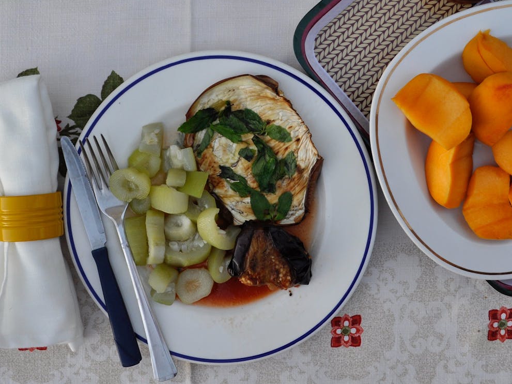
Input: How much distance separates the camera from the rolled napkin seen at column 21, row 171?
A: 1367 millimeters B: 653 millimeters C: 452 millimeters D: 945 millimeters
Output: C
Input: Is the white dinner plate seen at column 328, row 229 nearer than 1000 millimeters to the camera or not?
A: No B: Yes
Output: B
Input: At what distance from the camera does the dinner fork seen at column 119, row 221 appear?
A: 453 millimeters B: 212 millimeters C: 99 millimeters D: 968 millimeters
Output: A
Input: How far into the scene is the dinner knife seen at column 102, row 257, counting from the camera?
A: 450 millimeters B: 301 millimeters
Output: A
Input: How far back from the lens is pixel column 263, row 262?
A: 717 millimeters B: 441 millimeters C: 1166 millimeters
Output: B
Input: If I'm looking through this camera, how far away is pixel column 396, row 147?
A: 107 millimeters B: 53 millimeters C: 439 millimeters D: 217 millimeters
Output: C
